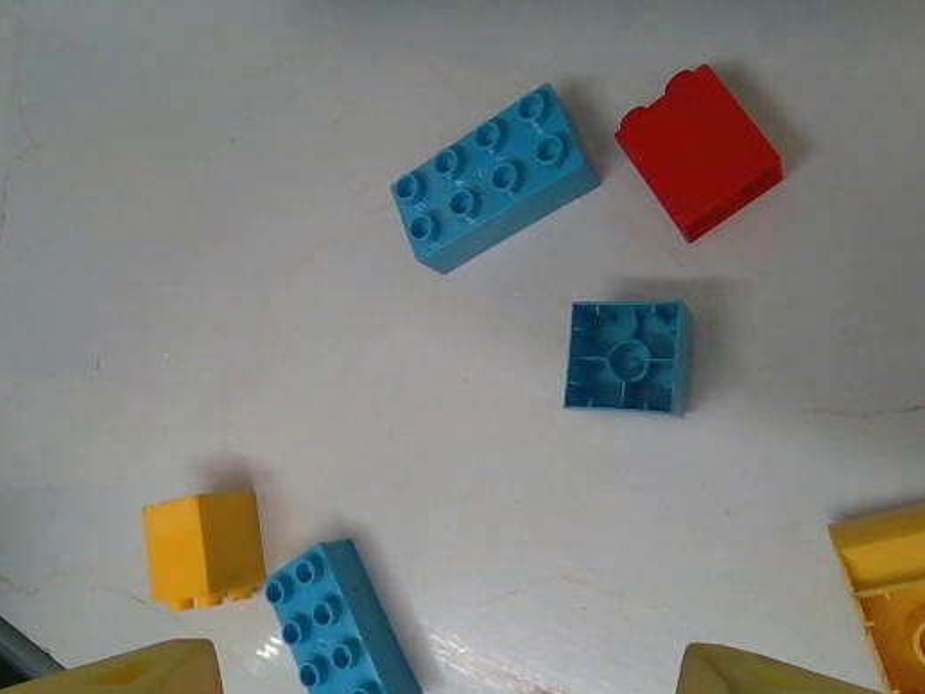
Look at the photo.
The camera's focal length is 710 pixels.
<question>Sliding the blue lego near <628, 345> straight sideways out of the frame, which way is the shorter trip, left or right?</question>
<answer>Right</answer>
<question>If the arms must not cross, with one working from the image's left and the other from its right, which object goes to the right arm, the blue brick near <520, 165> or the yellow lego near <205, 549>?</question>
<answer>The blue brick</answer>
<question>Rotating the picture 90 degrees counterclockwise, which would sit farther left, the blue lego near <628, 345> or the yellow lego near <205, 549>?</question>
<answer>The blue lego</answer>
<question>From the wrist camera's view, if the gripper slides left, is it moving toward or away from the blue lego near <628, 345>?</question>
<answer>Away from</answer>
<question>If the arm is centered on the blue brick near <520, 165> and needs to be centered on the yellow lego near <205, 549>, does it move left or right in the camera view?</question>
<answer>Left</answer>
